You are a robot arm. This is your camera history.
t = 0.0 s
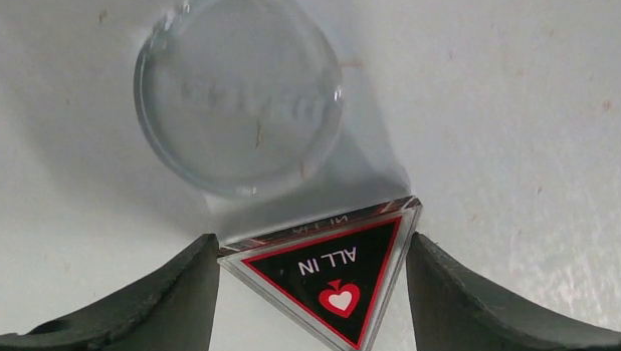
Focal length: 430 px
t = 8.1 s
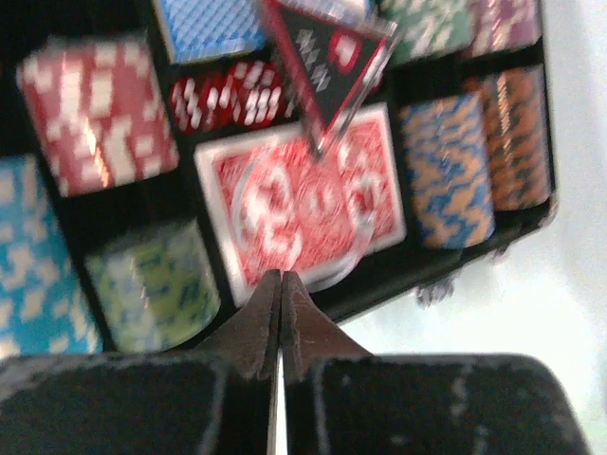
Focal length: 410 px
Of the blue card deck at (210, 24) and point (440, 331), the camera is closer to the blue card deck at (210, 24).
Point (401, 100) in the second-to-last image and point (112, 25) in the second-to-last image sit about 9 cm from each other.
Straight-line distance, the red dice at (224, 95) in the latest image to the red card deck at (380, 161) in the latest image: 8 cm.
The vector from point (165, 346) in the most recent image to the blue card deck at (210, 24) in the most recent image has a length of 11 cm.
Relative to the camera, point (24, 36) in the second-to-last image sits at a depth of 13 cm.
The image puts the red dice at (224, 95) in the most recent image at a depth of 15 cm.
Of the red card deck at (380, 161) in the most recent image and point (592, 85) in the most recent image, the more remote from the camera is point (592, 85) in the most recent image.
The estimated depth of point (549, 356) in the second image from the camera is 33 cm.
